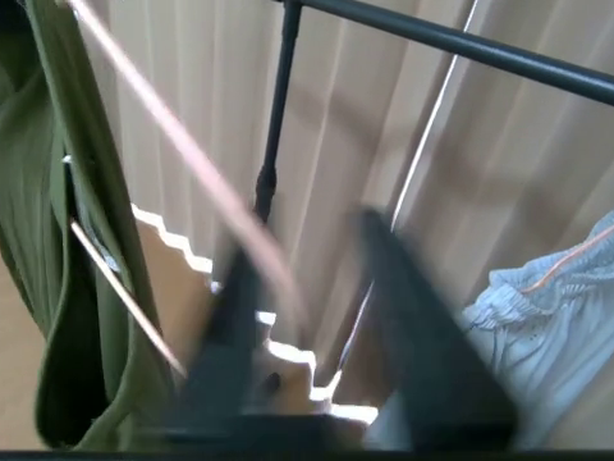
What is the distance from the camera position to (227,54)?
2.855 feet

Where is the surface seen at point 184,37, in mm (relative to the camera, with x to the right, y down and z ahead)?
(-278, -437, 924)

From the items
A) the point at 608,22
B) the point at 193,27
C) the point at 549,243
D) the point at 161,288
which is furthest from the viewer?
the point at 161,288

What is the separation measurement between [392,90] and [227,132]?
43.7 centimetres

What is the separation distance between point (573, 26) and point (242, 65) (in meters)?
0.576

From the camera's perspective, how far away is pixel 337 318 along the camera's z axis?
105.2 centimetres

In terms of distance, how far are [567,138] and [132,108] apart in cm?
110.0

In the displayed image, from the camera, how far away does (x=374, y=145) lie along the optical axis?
0.765m

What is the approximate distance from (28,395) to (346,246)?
3.312 ft

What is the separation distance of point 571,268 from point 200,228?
1.039 meters

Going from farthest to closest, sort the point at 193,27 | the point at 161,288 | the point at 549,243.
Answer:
the point at 161,288, the point at 193,27, the point at 549,243

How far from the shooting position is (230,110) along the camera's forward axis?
93.8 cm

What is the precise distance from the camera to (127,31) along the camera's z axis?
104.7 cm

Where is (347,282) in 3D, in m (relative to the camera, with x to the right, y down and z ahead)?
(0.092, 0.121, 0.978)

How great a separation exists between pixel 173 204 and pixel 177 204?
1.00 inches

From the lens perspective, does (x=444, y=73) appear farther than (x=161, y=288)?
No

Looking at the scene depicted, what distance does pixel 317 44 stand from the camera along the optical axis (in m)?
0.732

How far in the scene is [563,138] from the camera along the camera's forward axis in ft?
1.937

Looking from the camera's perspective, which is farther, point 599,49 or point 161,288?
point 161,288

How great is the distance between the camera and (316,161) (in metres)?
0.854

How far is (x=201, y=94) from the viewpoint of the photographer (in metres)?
0.976

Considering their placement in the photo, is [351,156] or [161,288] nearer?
[351,156]

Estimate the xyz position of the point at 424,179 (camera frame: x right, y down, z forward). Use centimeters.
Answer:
(20.2, -8.8, 73.4)
